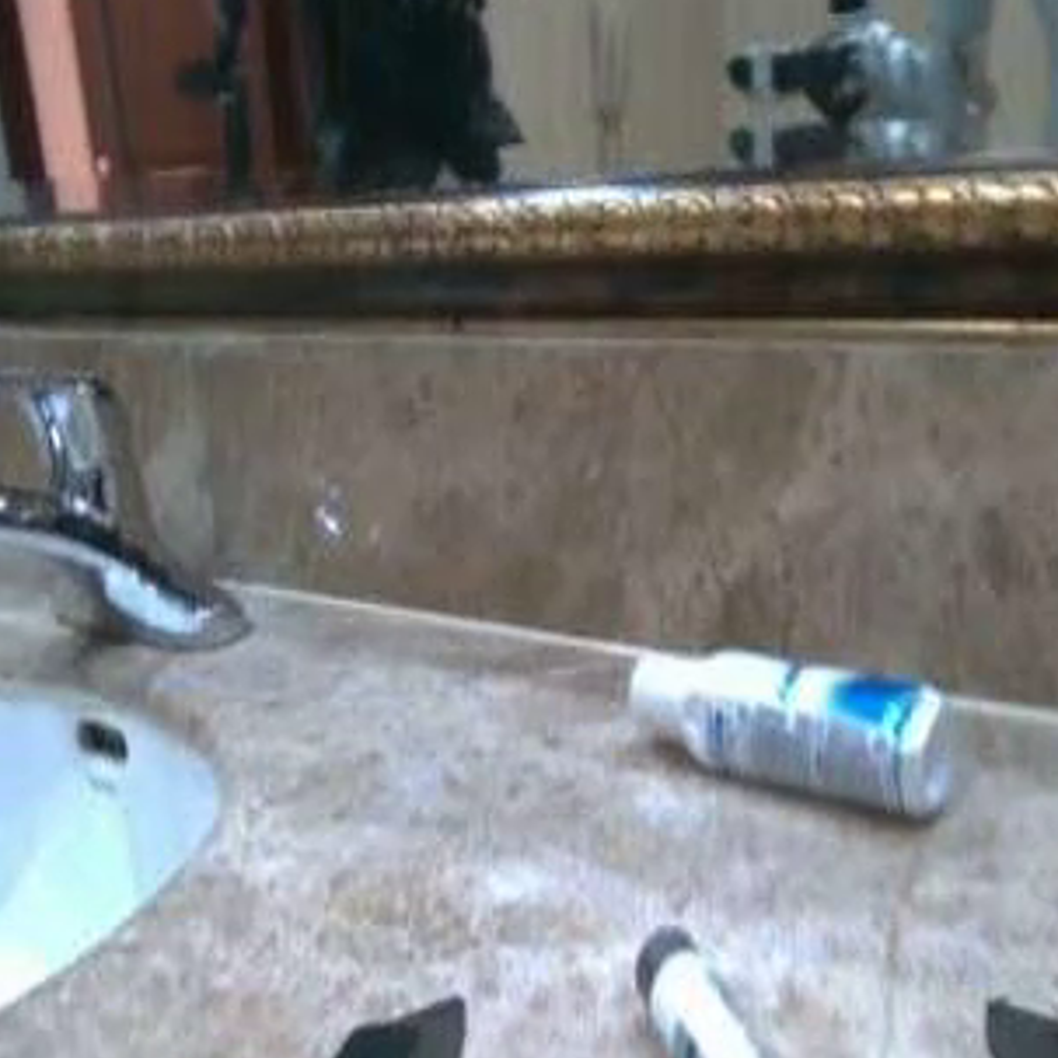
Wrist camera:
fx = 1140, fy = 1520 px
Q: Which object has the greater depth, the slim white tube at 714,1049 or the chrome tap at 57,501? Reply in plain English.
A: Checking the slim white tube at 714,1049 against the chrome tap at 57,501, the farther from the camera turns out to be the chrome tap.
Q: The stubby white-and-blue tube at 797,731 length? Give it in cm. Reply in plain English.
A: The longest side of the stubby white-and-blue tube at 797,731 is approximately 14.2 cm.
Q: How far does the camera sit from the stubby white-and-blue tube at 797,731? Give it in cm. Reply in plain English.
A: In camera coordinates, the stubby white-and-blue tube at 797,731 has a depth of 45.2 cm.
